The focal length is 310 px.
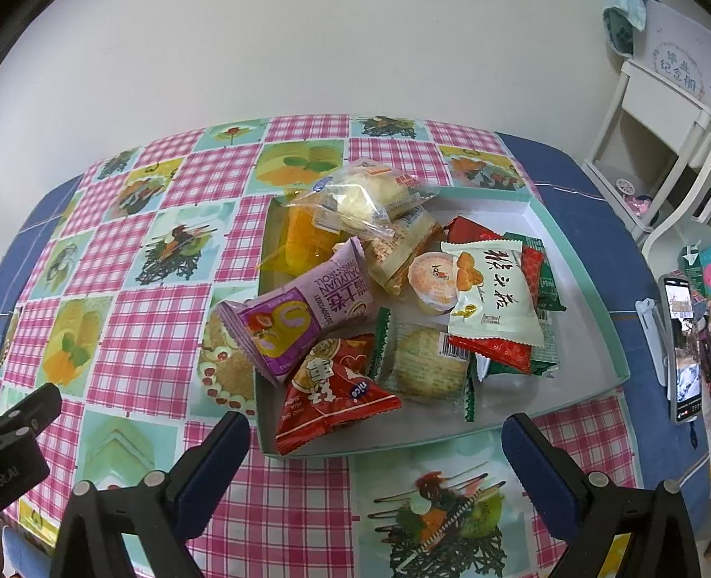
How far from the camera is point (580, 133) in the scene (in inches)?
17.36

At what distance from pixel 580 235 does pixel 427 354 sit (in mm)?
300

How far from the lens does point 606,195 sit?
0.429 m

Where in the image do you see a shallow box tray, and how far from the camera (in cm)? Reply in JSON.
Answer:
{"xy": [581, 268], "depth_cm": 24.4}

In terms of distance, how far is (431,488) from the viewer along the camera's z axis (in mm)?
161

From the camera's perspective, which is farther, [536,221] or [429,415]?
[536,221]

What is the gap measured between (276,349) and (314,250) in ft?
0.277

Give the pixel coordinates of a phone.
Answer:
(682, 347)

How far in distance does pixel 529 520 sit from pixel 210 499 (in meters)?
0.202

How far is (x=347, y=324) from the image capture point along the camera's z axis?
20.1 centimetres

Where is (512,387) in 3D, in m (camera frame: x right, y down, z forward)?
(0.120, 0.073, 0.202)

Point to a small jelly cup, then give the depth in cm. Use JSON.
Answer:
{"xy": [432, 278], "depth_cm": 21.4}

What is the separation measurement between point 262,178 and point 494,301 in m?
0.303

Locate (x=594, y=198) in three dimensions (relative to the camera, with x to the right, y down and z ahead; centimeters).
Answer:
(39.8, -17.0, 38.4)

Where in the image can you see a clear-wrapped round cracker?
(427, 367)

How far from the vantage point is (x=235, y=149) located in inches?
15.61

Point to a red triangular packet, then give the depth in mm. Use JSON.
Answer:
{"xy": [333, 392], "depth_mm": 162}

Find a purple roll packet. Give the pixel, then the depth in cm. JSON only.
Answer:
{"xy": [299, 313], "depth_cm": 17.9}

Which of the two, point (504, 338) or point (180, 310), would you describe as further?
point (180, 310)

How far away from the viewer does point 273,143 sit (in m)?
0.398

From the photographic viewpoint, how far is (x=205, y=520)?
5.9 cm

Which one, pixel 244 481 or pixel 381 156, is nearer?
pixel 244 481

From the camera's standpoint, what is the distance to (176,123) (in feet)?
1.402
